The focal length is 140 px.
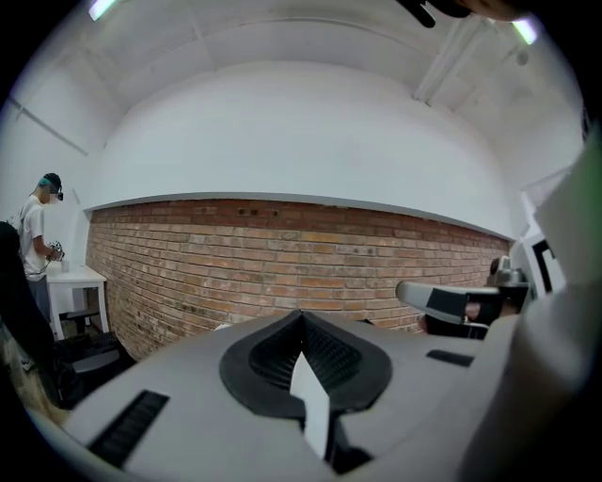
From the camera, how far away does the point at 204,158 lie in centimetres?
65.2

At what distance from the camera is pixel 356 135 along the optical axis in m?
0.693

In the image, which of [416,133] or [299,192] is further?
[416,133]

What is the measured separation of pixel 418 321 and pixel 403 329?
123 millimetres

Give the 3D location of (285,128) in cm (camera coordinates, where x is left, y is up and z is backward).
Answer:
(9.1, 64.8, -68.8)

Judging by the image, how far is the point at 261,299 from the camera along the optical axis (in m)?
0.692

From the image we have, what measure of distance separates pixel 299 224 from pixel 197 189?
58.2 centimetres

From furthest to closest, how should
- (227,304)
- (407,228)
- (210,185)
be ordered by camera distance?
(407,228) → (227,304) → (210,185)

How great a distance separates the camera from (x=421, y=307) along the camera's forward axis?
10.6 cm

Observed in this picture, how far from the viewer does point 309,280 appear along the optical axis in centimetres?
71.6

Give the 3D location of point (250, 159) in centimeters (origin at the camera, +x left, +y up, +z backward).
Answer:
(26.1, 42.3, -65.3)

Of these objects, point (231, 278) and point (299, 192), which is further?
point (231, 278)

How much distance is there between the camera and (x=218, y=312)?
672 millimetres

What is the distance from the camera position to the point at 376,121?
28.10 inches

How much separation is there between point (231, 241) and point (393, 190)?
913 millimetres

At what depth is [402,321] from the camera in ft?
2.269

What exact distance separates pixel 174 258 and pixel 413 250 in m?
1.492
